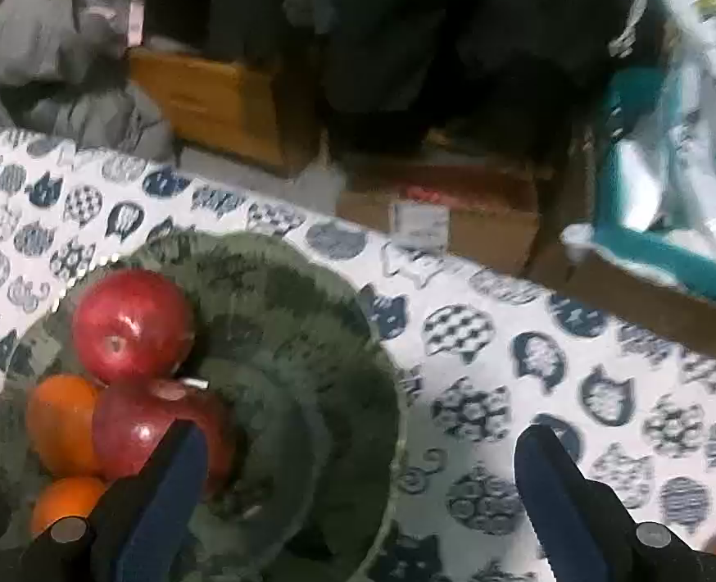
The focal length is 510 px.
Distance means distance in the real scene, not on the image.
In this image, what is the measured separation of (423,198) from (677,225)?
1.159ft

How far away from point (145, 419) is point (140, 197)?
206 mm

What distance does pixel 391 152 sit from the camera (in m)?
0.764

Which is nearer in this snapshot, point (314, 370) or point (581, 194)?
point (314, 370)

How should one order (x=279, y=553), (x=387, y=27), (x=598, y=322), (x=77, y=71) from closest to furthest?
1. (x=279, y=553)
2. (x=598, y=322)
3. (x=387, y=27)
4. (x=77, y=71)

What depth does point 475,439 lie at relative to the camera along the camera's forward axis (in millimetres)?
249

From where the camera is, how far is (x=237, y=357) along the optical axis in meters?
0.304

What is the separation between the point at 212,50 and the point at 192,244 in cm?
35.1

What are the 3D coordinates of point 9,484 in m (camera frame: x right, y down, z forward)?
(-0.208, 0.114, 0.233)

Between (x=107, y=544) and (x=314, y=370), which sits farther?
(x=314, y=370)

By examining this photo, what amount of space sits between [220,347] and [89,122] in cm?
64.4

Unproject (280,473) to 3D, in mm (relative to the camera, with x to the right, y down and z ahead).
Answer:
(-42, 99, 262)

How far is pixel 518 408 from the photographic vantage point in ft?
0.844

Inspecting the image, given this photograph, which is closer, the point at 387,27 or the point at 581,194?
the point at 387,27

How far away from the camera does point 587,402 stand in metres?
0.267

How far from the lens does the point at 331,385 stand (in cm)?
28.4

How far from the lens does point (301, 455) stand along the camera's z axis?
0.873 feet

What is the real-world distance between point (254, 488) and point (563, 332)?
0.199 metres

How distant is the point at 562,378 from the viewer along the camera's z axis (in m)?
0.274

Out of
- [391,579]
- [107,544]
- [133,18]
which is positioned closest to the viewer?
[107,544]

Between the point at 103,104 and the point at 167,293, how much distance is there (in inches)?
26.55

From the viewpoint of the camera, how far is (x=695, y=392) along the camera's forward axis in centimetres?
26.2

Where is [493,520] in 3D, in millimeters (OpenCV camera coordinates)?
(67, 113, 227)
